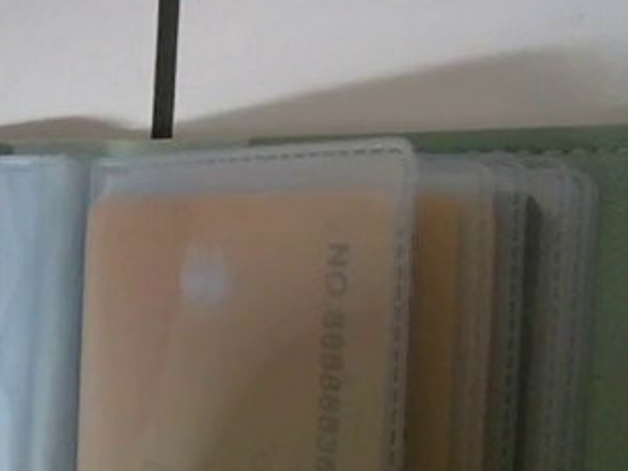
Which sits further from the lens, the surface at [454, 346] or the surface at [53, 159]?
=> surface at [53, 159]
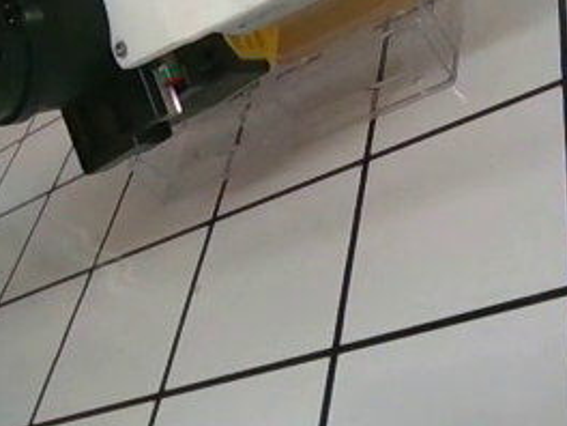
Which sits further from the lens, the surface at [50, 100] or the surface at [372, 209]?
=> surface at [372, 209]
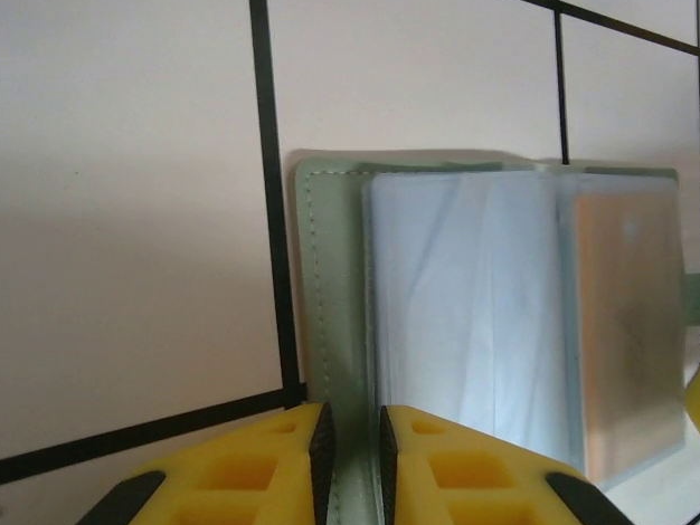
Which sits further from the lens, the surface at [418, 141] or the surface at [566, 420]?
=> surface at [566, 420]
